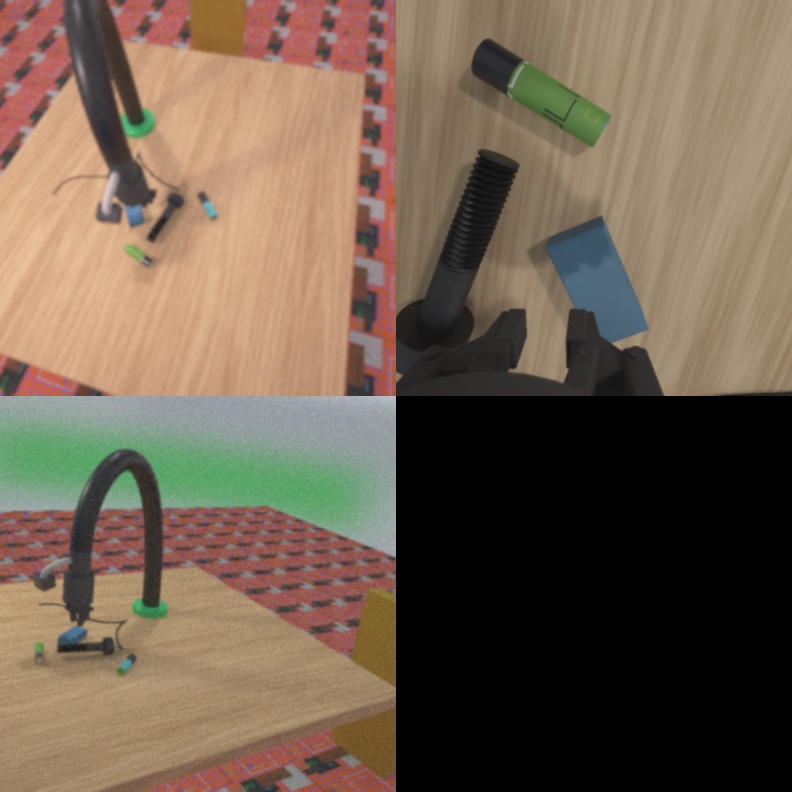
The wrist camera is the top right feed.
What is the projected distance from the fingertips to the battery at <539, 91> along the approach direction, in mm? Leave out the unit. 32
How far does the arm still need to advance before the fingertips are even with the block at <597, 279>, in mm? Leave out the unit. 33
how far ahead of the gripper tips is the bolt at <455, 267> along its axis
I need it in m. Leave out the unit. 0.023
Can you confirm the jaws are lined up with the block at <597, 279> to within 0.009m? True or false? False.
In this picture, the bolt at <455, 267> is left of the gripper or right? left
